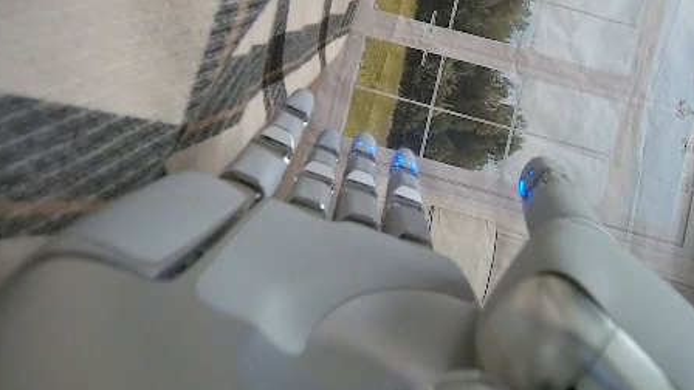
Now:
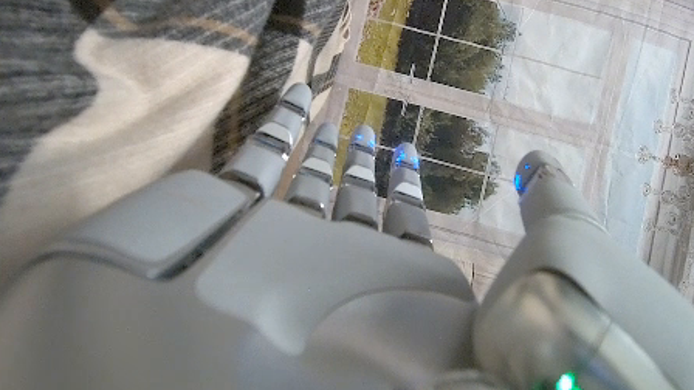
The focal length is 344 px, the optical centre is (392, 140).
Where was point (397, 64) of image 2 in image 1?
[417, 11]
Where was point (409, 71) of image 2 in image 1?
[430, 19]
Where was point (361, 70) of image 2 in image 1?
[379, 17]
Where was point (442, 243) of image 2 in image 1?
[464, 200]
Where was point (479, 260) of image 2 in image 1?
[503, 219]
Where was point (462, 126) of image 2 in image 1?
[486, 76]
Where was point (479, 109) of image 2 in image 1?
[505, 59]
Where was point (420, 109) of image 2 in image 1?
[441, 58]
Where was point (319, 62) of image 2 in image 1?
[336, 1]
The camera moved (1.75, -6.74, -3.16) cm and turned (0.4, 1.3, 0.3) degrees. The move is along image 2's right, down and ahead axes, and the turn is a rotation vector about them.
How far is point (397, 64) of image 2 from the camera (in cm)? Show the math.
In image 1: (417, 11)
Lens distortion: small, but non-square pixels can throw off triangulation
Depth by eye ≈ 58.1 cm
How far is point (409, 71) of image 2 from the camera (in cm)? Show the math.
In image 1: (430, 19)
Lens distortion: small, but non-square pixels can throw off triangulation
Depth by eye ≈ 58.1 cm
